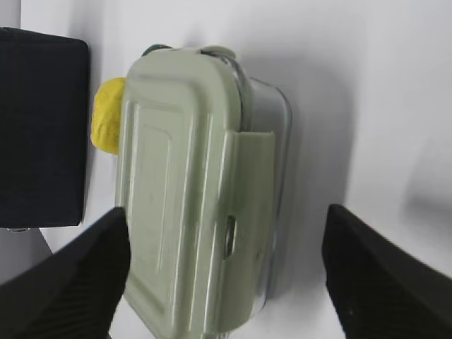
Q1. how do i move the hand so it points straight at the sage-green-lidded plastic lunch box located at x=196, y=192, left/right and up/down
[centimeters] Just the number. Positive means right and up.
A1. (-1.1, +0.2)

Q2. From the fingertips, how far forward (along the gripper axis) is the sage-green-lidded plastic lunch box located at x=196, y=192 (centimeters)? Just the number.
A2. 2.3

